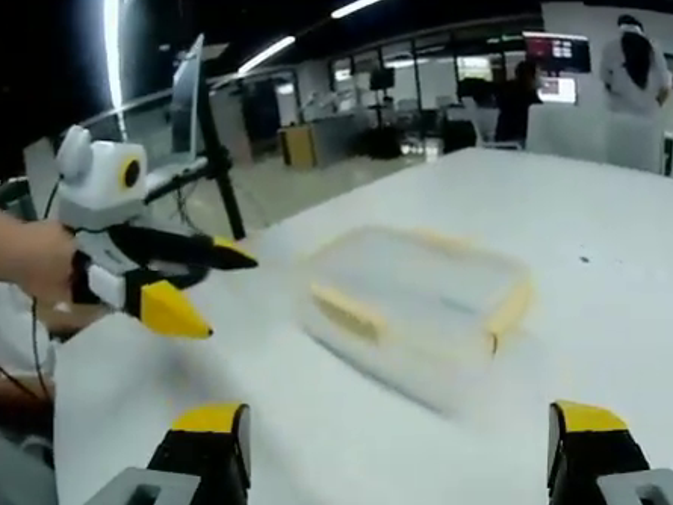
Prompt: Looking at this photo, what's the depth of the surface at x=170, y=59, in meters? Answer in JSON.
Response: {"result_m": 3.93}

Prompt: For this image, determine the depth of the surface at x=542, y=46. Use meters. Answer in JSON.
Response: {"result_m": 1.90}

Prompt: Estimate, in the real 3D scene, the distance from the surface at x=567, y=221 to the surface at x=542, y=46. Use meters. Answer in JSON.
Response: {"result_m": 2.68}

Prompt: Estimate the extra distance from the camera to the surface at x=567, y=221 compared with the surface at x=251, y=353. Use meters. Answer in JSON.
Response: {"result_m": 0.10}

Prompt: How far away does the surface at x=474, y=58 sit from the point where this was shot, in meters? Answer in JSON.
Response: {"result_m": 3.97}

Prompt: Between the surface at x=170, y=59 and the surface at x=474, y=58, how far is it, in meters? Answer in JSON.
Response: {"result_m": 4.79}

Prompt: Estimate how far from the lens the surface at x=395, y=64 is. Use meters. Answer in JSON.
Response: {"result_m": 4.57}

